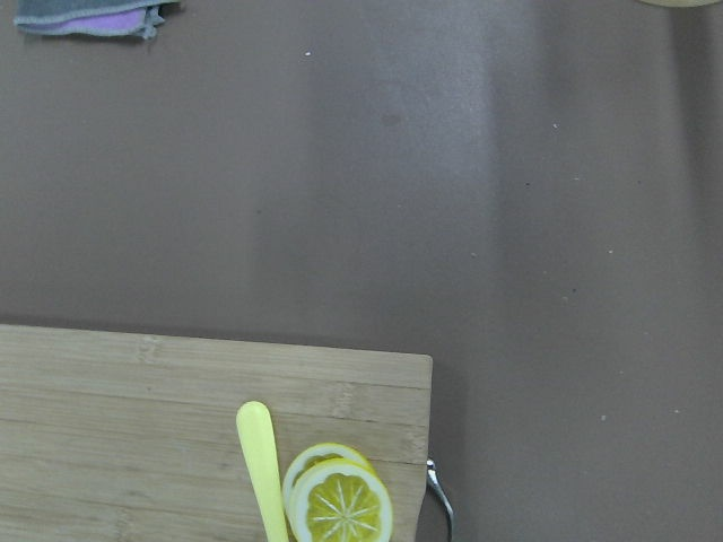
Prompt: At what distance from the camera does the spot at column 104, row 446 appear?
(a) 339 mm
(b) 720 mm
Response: a

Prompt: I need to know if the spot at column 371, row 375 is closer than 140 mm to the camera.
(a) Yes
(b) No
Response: b

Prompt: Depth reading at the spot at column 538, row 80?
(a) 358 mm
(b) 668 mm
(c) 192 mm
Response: a

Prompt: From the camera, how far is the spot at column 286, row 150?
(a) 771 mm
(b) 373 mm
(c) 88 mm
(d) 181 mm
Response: b

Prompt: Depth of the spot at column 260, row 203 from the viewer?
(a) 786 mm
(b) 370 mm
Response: b

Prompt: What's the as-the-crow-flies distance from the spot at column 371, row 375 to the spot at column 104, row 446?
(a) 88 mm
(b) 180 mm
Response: b

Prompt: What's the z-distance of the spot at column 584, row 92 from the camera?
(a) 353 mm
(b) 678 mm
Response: a

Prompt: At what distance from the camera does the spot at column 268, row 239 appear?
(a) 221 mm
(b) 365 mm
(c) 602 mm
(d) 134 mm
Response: b

